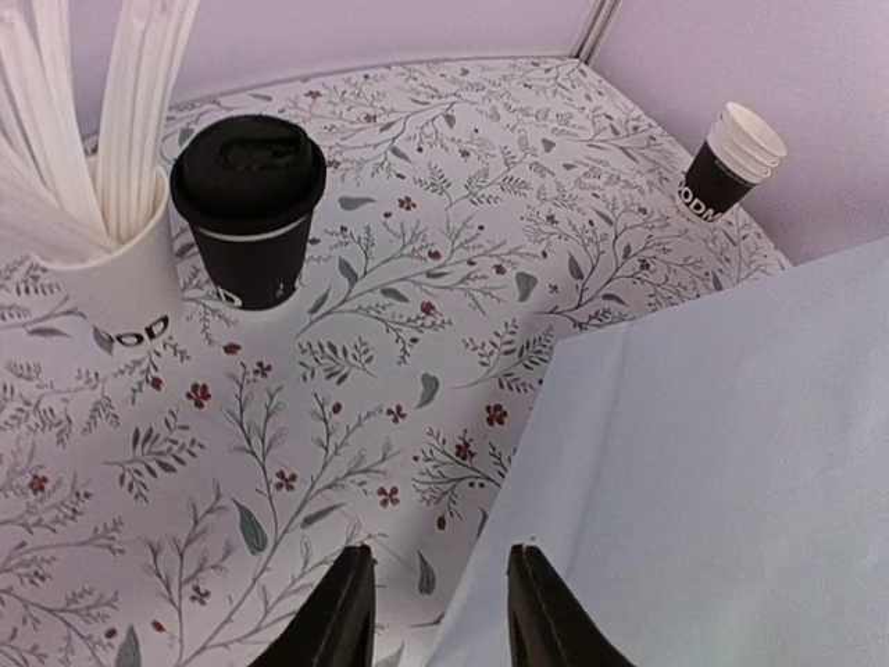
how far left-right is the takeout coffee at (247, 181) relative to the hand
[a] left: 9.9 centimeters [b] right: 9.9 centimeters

a

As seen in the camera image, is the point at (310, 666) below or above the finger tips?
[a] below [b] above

a

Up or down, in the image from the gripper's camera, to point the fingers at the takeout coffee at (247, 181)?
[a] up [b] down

a

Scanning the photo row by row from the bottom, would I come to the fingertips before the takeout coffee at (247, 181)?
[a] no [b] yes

b

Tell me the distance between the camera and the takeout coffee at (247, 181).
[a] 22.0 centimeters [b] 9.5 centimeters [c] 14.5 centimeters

a

